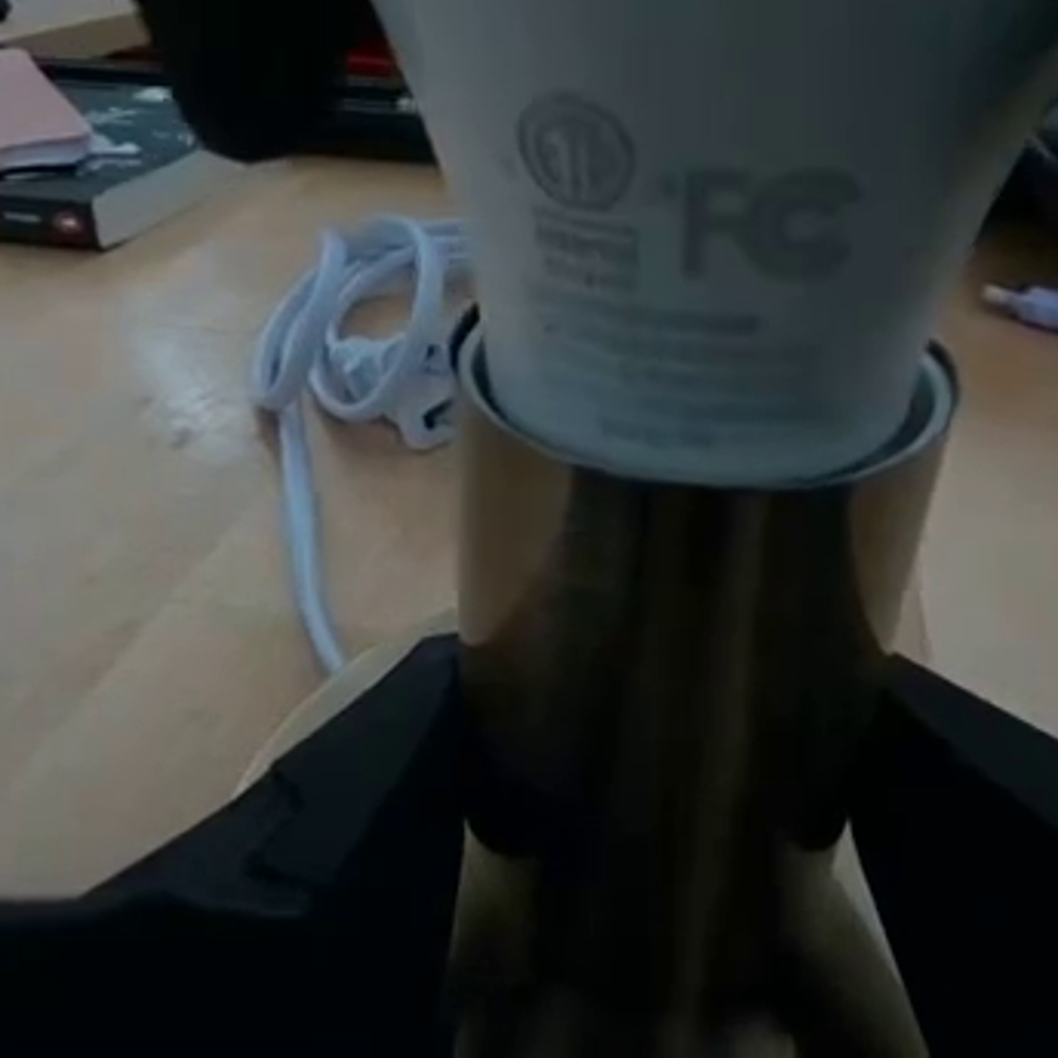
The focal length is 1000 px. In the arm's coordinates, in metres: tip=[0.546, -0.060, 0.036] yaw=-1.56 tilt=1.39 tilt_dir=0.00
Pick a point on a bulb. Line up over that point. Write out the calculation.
Bulb: pixel (730, 121)
Spot straight below the gripper: (627, 885)
Error right in the picture: about -0.004 m
Error up in the picture: about -0.026 m, after correcting for the viewing angle (in raw pixels, the point is above the landing spot)
Picture right, in the arm's axes = (cos(yaw), sin(yaw)) = (cos(-1.56), sin(-1.56)) = (0.011, -1.000)
Picture up, in the arm's axes = (-sin(yaw), cos(yaw)) = (1.000, 0.011)
Move = error right * picture right + error up * picture up = -0.004 * (0.011, -1.000) + (-0.026) * (1.000, 0.011) = (-0.026, 0.004) m
Target = tip + move = (0.546, -0.060) + (-0.026, 0.004) = (0.520, -0.056) m
Length of the move = sqrt((-0.026)^2 + 0.004^2) = 0.026 m
Lined up before moving (within 0.02 m)? 0.026 >= 0.02, so no
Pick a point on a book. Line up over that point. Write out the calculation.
Book: pixel (81, 207)
Spot straight below the gripper: (627, 885)
Error right in the picture: about -0.161 m
Error up in the picture: about 0.225 m
Picture right, in the arm's axes = (cos(yaw), sin(yaw)) = (cos(-1.56), sin(-1.56)) = (0.011, -1.000)
Picture up, in the arm's axes = (-sin(yaw), cos(yaw)) = (1.000, 0.011)
Move = error right * picture right + error up * picture up = -0.161 * (0.011, -1.000) + 0.225 * (1.000, 0.011) = (0.223, 0.163) m
Target = tip + move = (0.546, -0.060) + (0.223, 0.163) = (0.769, 0.103) m
Length of the move = sqrt(0.223^2 + 0.163^2) = 0.276 m
Lined up before moving (within 0.02 m)? 0.276 >= 0.02, so no
